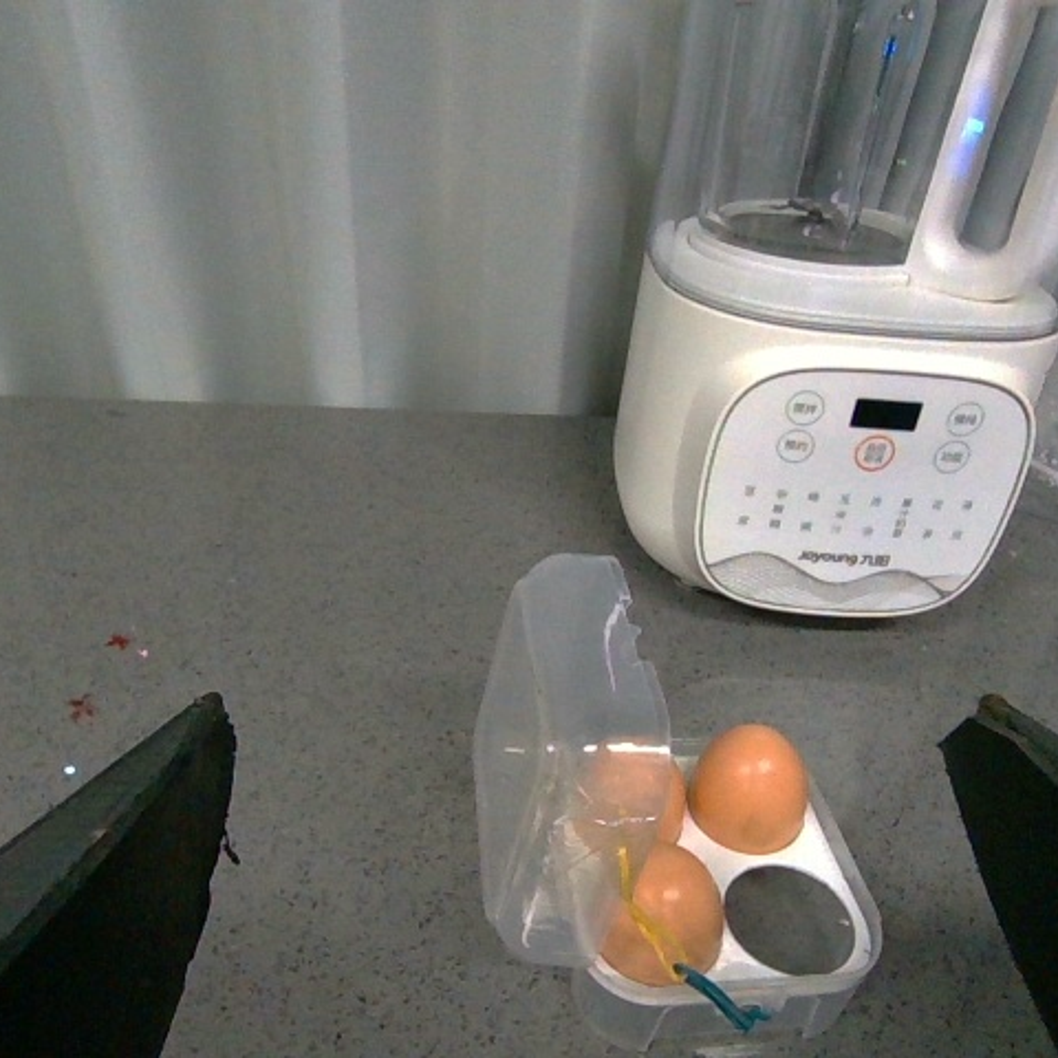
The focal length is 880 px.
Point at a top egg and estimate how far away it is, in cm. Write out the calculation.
Position in the image: (750, 772)
Edge pixels: (737, 848), (762, 725)
Span in pixels = sqrt((762 - 737)^2 + (848 - 725)^2) = 126 px
Physical span: about 4.5 cm
Depth = focal length * physical span / span in pixels = 880 * 4.5 / 126 = 31.4 cm
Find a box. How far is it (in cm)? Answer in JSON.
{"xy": [574, 699], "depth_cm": 22.4}
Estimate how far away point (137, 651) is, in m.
0.434
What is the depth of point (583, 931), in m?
0.236
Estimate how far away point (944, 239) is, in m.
0.407
